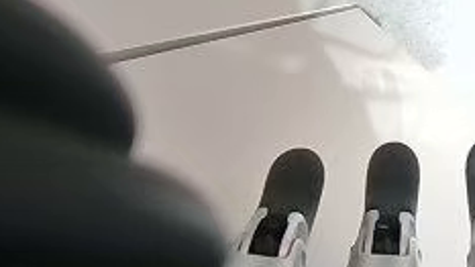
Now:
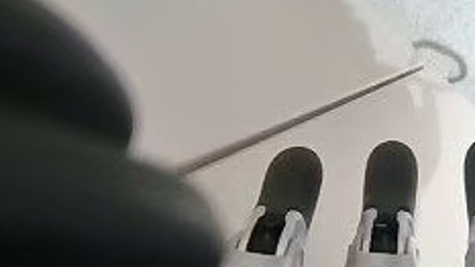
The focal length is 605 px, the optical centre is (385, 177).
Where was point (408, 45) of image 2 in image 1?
out of view
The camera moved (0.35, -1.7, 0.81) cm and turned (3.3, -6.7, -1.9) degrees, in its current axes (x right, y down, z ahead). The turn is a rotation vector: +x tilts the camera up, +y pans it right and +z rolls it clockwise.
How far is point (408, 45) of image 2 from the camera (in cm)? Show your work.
In image 1: out of view, so can't triangulate
Estimated depth ≈ 55.5 cm
